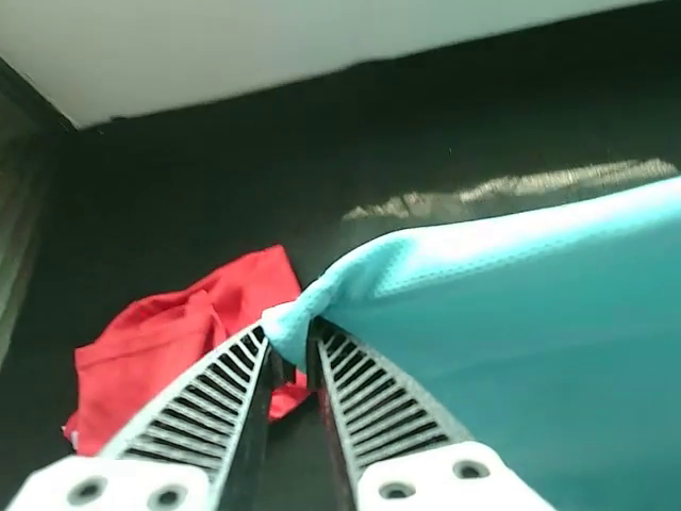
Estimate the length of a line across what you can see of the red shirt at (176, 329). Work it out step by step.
True size ≈ 23.0 cm
Edge pixels: (78, 406), (282, 247)
Size in the image = √((282 - 78)² + (406 - 247)²) = 259 px
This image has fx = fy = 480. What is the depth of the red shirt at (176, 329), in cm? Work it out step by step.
Depth = focal length × true size / size in the image = 480 × 23.0 / 259 = 42.6 cm
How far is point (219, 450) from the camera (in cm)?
8.4
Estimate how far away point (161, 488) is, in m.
0.070
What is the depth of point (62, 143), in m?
0.675
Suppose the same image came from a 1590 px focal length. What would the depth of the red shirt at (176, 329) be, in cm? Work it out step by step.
Depth = focal length × true size / size in the image = 1590 × 23.0 / 259 = 141.2 cm
